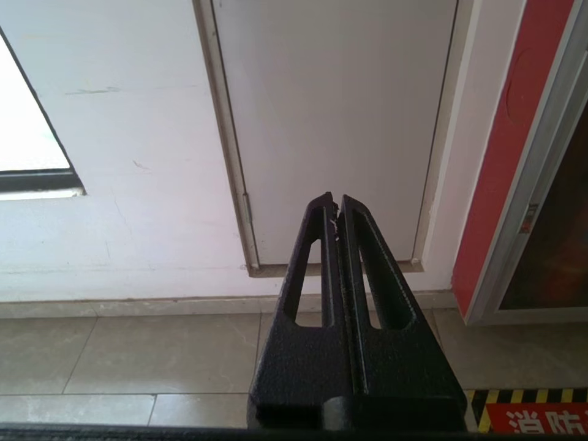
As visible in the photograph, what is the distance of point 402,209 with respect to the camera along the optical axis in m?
1.155

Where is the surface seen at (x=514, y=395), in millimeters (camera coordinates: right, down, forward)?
(639, 509, 1127)

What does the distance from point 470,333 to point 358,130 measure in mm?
784

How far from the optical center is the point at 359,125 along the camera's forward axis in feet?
3.228

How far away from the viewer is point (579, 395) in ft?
3.621

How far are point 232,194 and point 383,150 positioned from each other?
0.421 meters

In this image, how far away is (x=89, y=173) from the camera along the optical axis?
106.7 centimetres

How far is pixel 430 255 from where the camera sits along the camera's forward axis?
122.6cm

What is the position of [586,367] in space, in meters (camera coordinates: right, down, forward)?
(0.876, 0.441, 1.159)

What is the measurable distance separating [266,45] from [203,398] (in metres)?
1.006

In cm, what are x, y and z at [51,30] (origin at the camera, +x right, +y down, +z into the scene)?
(-50.2, -39.5, 83.4)

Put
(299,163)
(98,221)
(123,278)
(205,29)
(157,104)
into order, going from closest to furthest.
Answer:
1. (205,29)
2. (157,104)
3. (299,163)
4. (98,221)
5. (123,278)

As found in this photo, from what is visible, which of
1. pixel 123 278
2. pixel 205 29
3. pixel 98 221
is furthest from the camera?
pixel 123 278

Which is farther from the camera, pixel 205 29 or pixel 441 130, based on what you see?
pixel 441 130

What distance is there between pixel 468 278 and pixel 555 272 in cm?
21.0

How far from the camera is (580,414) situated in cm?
106.4

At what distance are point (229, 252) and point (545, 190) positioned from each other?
856 mm

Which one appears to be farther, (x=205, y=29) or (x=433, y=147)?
(x=433, y=147)

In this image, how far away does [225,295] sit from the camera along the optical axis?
1386 millimetres

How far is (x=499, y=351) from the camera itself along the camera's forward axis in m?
1.229

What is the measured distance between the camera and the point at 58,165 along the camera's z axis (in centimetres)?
114.3

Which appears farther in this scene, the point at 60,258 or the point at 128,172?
the point at 60,258

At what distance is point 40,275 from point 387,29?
1.309m
